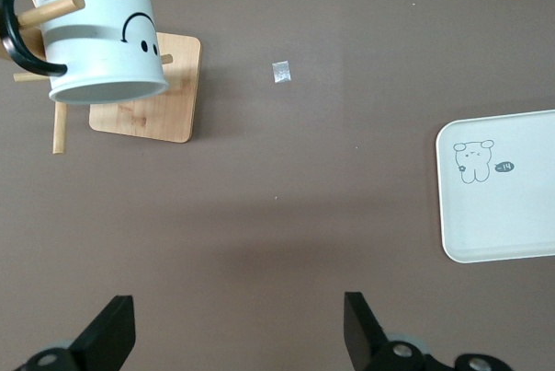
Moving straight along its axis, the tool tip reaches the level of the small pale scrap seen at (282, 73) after 392 mm.
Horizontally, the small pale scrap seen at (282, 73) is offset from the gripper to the right.
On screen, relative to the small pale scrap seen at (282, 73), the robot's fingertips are lower.
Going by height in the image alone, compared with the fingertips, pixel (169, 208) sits higher.
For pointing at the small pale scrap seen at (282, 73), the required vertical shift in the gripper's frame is up.
